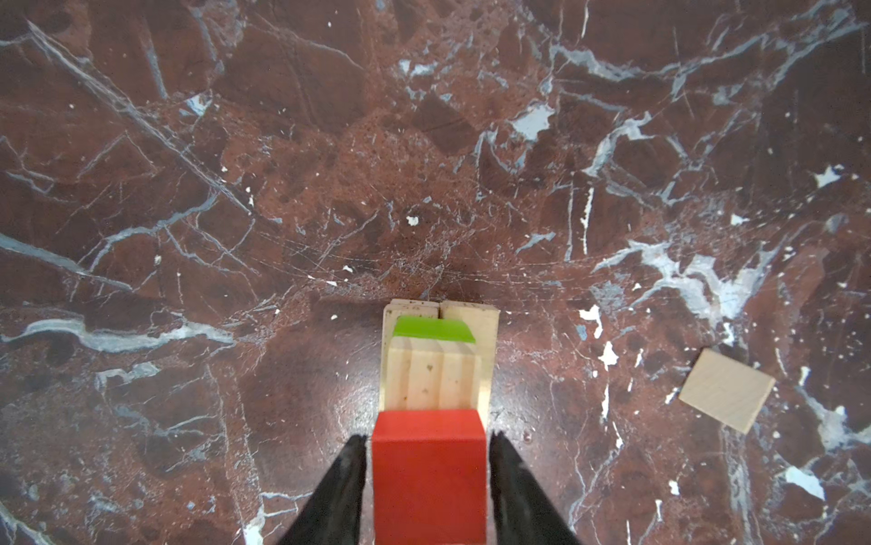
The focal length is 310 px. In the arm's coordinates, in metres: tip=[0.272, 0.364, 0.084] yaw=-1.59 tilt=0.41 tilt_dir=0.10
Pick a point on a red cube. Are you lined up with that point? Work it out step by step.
Red cube: at (428, 445)
Where the gripper would land: (420, 450)
Error right in the image ≈ 0.003 m
Error up in the image ≈ 0.010 m
Image right, in the arm's axes = (cos(yaw), sin(yaw)) = (cos(-1.59), sin(-1.59)) = (-0.019, -1.000)
Image up, in the arm's axes = (-sin(yaw), cos(yaw)) = (1.000, -0.019)
Move = error right × image right + error up × image up = 0.003 × (-0.019, -1.000) + 0.010 × (1.000, -0.019) = (0.010, -0.003) m
Target = tip + move = (0.272, 0.364) + (0.010, -0.003) = (0.282, 0.361) m
Distance to move = √(0.010² + (-0.003)²) = 0.010 m
Lined up (within 0.02 m)? 0.010 < 0.02, so yes
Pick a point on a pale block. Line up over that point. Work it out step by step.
Pale block: at (727, 388)
Where the gripper would land: (420, 450)
Error right in the image ≈ 0.154 m
Error up in the image ≈ -0.009 m (as if seen from straight overhead; perspective puts the point's pixel above the landing spot)
Image right, in the arm's axes = (cos(yaw), sin(yaw)) = (cos(-1.59), sin(-1.59)) = (-0.019, -1.000)
Image up, in the arm's axes = (-sin(yaw), cos(yaw)) = (1.000, -0.019)
Move = error right × image right + error up × image up = 0.154 × (-0.019, -1.000) + (-0.009) × (1.000, -0.019) = (-0.012, -0.154) m
Target = tip + move = (0.272, 0.364) + (-0.012, -0.154) = (0.260, 0.210) m
Distance to move = √((-0.012)² + (-0.154)²) = 0.154 m
Already lined up (within 0.02 m)? 0.154 ≥ 0.02, so no
